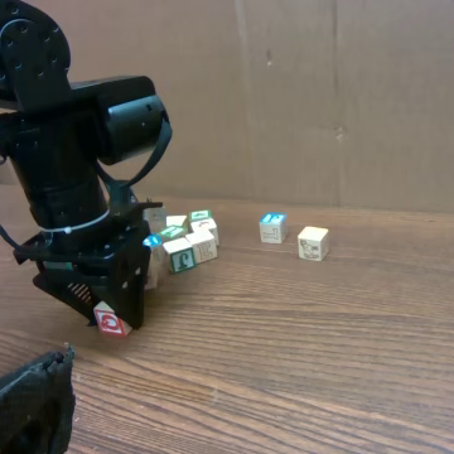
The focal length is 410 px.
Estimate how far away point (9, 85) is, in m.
0.272
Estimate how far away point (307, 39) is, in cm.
56.4
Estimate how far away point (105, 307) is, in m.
0.388
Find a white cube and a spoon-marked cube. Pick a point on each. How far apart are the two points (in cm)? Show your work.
White cube: pixel (313, 237), depth ~ 49.2 cm
Spoon-marked cube: pixel (179, 250), depth ~ 49.3 cm
Offset in the image plane ~ 16.2 cm
Depth offset = 49.3 - 49.2 = 0.1 cm
Total distance = sqrt(offset in the image plane**2 + depth offset**2) = sqrt(16.2**2 + 0.1**2) = 16.2 cm
